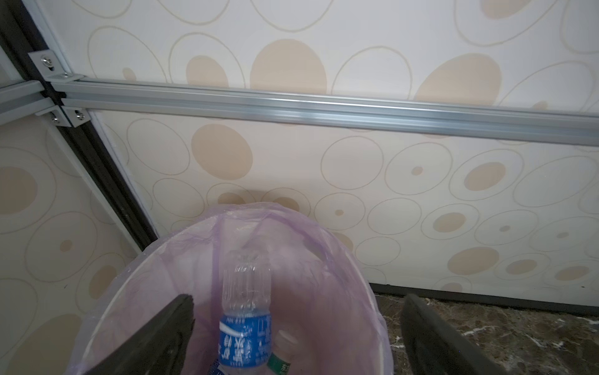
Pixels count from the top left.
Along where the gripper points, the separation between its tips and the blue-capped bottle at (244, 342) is 8.2 cm.
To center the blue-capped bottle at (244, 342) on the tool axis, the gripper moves 6.0 cm left and 17.3 cm down.
